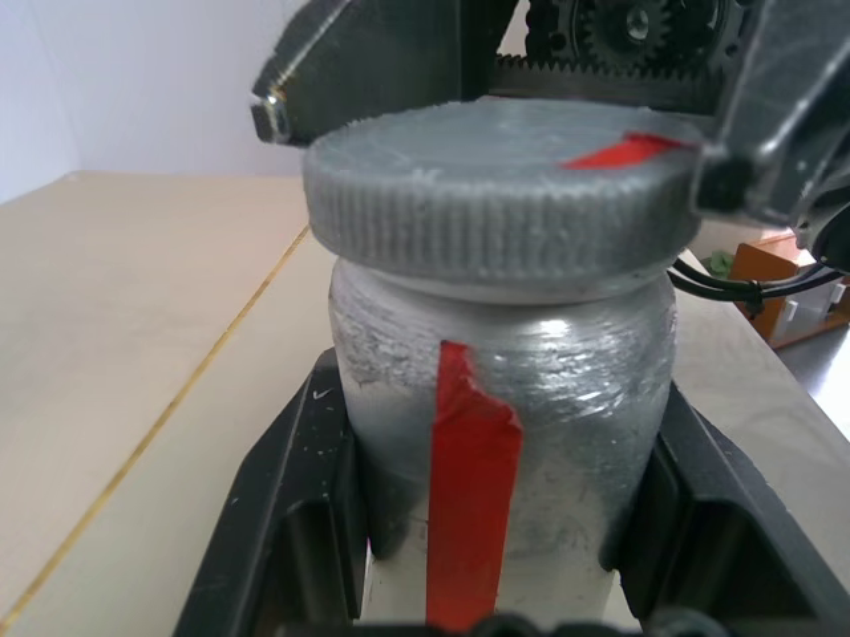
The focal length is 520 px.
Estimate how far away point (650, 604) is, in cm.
6.7
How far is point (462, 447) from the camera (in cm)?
5.6
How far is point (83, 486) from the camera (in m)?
0.249
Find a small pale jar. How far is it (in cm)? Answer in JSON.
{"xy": [500, 439], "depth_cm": 5.6}
